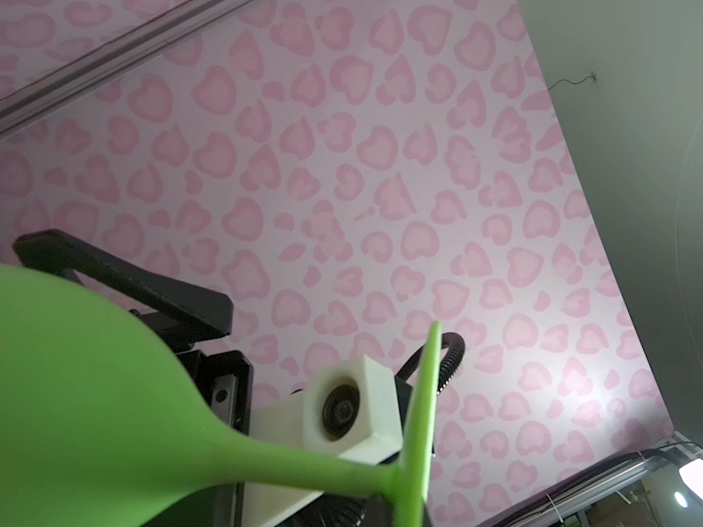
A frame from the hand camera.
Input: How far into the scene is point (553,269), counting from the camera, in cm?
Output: roughly 74.6 cm
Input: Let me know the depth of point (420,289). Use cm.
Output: roughly 75.9 cm
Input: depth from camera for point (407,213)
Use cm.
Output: roughly 74.4 cm
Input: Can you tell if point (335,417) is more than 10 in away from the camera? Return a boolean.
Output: false
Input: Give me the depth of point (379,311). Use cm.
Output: roughly 76.7 cm
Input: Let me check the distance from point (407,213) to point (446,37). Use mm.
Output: roughly 286 mm
